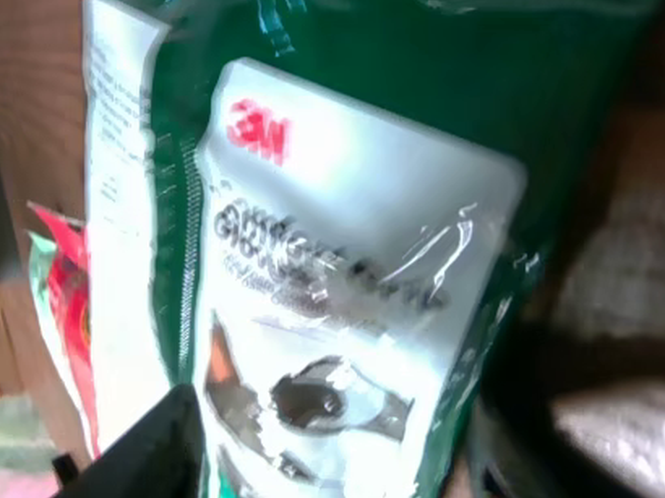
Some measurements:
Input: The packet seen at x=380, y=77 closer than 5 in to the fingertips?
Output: Yes.
